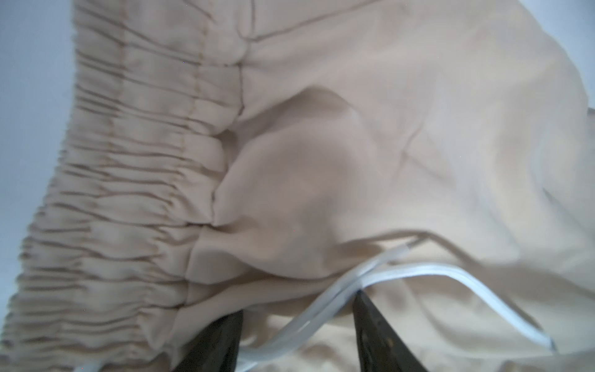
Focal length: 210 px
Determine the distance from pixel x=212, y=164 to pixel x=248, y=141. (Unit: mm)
16mm
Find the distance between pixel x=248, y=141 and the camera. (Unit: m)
0.083m
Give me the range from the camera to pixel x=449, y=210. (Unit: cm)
10.7cm
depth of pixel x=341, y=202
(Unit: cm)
9.3cm
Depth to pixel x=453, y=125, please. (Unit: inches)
4.1in
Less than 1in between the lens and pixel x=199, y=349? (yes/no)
No
